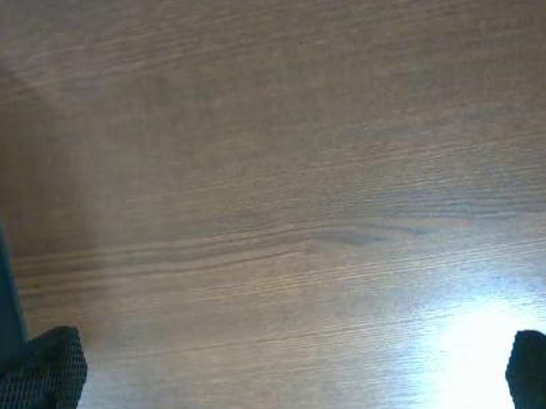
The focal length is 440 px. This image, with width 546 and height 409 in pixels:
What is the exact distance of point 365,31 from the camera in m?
0.348

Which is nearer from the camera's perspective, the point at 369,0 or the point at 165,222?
the point at 369,0

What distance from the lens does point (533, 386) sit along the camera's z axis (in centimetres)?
8.4

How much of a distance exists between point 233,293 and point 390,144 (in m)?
0.185

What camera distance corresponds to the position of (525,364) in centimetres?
8.7

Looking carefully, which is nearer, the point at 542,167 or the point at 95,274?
the point at 542,167

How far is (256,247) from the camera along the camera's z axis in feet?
1.248

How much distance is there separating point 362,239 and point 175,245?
16.1 centimetres

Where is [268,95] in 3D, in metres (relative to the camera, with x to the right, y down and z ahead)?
(-0.003, -0.090, 0.362)

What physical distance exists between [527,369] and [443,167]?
293 mm

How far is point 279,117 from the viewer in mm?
364

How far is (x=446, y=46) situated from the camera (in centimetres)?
34.4

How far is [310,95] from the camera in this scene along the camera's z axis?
35.9 cm

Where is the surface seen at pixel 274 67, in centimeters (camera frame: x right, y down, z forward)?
(0.2, -11.3, 35.9)

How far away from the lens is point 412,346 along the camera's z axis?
0.380 meters

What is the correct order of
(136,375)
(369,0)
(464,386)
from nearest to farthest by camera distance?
(369,0) → (464,386) → (136,375)

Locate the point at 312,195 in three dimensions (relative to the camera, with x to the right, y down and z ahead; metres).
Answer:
(0.034, -0.008, 0.370)

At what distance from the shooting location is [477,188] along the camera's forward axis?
357 mm

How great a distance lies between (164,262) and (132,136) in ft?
0.366

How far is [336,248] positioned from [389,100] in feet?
0.429

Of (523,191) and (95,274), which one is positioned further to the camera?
(95,274)

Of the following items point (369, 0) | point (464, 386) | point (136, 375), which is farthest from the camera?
point (136, 375)

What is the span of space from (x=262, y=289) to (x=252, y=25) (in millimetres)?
222
